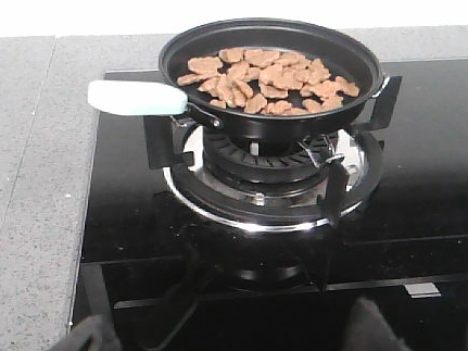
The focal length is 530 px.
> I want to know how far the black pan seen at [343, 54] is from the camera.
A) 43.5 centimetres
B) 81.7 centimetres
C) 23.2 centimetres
A
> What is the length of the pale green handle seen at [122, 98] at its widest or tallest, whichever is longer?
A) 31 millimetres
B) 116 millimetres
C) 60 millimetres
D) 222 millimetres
C
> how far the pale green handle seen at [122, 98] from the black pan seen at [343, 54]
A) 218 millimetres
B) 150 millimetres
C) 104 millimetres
A
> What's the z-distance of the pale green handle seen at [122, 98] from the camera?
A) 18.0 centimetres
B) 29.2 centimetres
B
